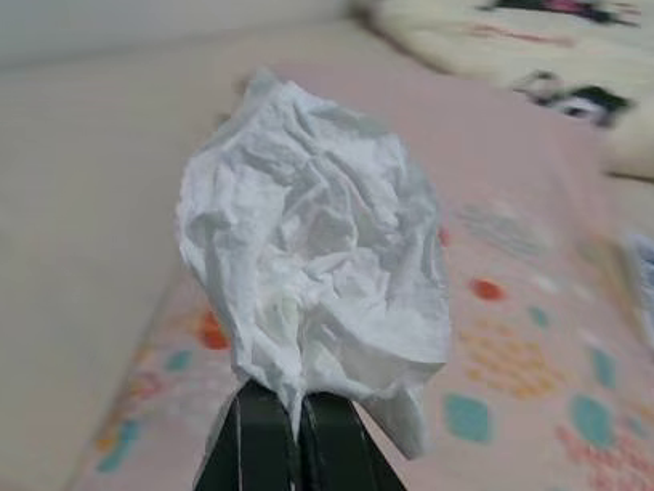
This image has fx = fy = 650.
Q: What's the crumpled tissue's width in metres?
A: Around 0.053 metres
